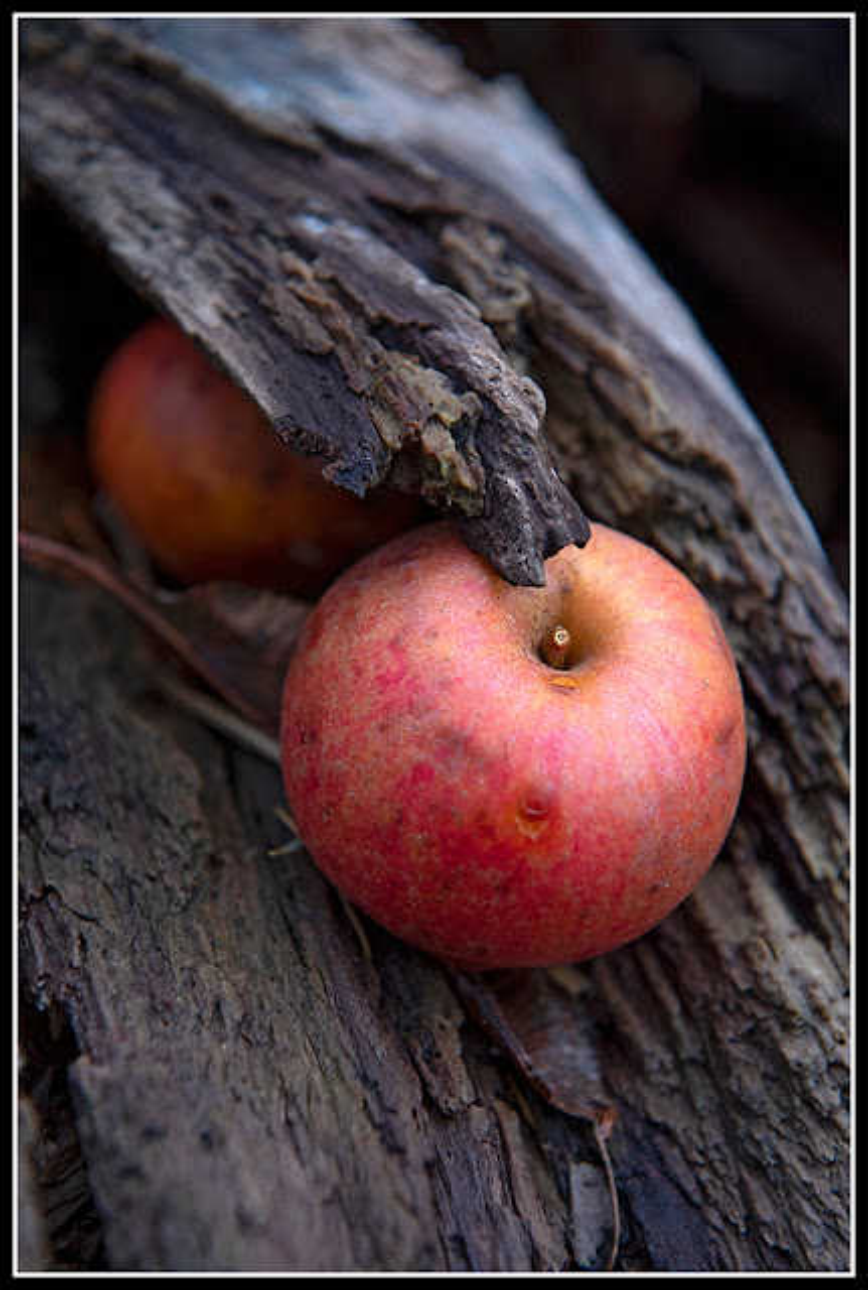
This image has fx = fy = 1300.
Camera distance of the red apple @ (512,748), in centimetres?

19.1 cm

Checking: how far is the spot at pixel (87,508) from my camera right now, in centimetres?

28.2 cm

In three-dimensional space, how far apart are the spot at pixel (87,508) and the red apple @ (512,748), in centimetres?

13.3 cm

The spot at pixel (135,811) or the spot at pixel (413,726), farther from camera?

The spot at pixel (135,811)

